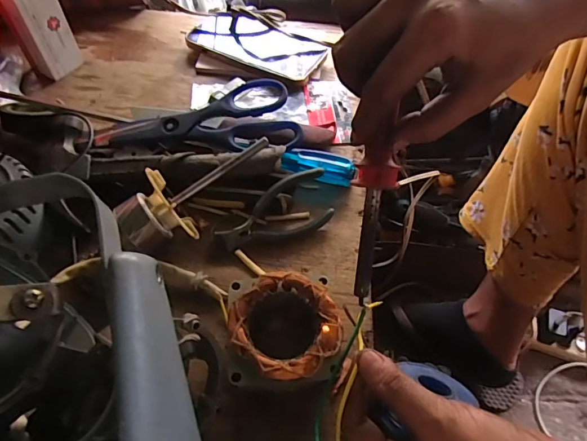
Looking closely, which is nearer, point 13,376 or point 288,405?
point 13,376

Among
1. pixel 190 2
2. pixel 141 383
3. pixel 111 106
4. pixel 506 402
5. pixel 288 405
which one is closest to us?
pixel 141 383

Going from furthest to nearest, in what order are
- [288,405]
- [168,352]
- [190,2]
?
1. [190,2]
2. [288,405]
3. [168,352]

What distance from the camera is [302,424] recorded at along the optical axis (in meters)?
0.29

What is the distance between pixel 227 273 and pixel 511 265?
1.066 ft

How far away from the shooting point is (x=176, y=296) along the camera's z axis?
1.082 ft

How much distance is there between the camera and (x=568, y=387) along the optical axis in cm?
62.3

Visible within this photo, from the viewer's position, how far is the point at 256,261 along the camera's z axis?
0.35m

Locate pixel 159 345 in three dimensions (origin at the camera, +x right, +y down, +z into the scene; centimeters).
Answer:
(-6.3, 5.9, 19.7)

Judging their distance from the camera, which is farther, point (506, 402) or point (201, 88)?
point (506, 402)

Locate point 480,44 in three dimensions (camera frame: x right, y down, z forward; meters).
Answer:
(0.094, -0.088, 0.210)

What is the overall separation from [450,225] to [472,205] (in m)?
0.14

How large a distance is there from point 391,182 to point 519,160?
9.13 inches

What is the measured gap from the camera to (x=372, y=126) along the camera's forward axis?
24.4 cm

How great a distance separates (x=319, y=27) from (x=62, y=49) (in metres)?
0.32

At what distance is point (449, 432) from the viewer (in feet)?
0.70

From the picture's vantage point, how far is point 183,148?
0.40 meters

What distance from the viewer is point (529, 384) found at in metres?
0.62

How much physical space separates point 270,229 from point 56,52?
1.044 ft

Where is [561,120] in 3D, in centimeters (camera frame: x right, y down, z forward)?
(23.0, -8.6, 35.7)

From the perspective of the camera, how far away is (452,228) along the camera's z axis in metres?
0.66

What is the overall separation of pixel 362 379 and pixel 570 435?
0.54 metres
